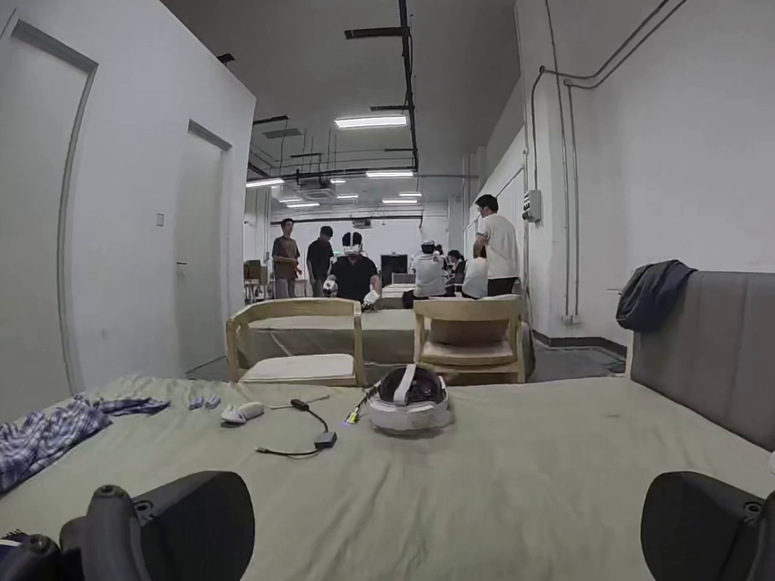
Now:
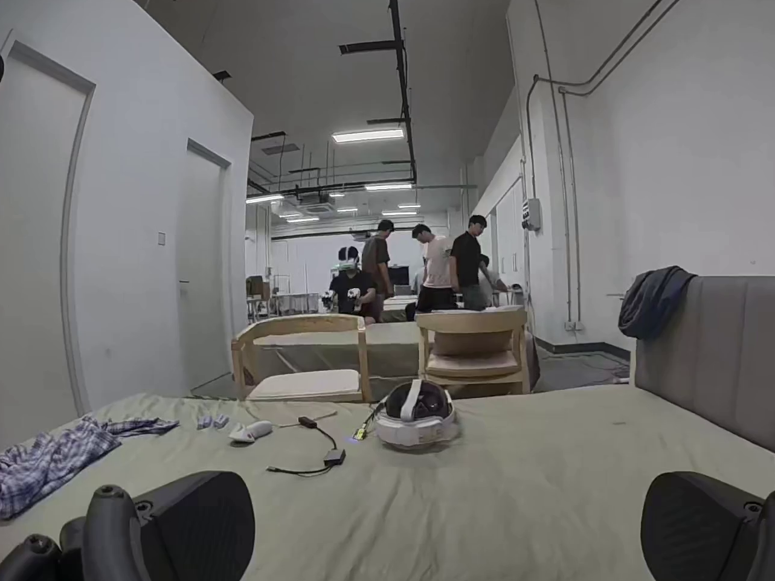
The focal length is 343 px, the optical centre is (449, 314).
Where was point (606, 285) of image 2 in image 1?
[605, 280]
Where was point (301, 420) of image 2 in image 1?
[293, 402]
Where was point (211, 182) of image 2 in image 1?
[211, 164]
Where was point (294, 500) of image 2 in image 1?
[283, 482]
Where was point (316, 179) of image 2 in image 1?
[317, 164]
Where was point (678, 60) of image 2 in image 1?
[685, 57]
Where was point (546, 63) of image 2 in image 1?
[552, 55]
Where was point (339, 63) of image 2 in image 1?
[341, 50]
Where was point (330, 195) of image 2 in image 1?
[330, 181]
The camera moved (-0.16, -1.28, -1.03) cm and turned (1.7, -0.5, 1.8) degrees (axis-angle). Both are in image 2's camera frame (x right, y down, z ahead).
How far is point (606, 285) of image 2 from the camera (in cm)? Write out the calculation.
In image 1: (605, 280)
Lens distortion: too large to triangulate
Depth by eye ~ 373.3 cm
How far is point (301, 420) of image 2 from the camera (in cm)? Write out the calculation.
In image 1: (293, 402)
Lens distortion: too large to triangulate
Depth by eye ~ 86.7 cm
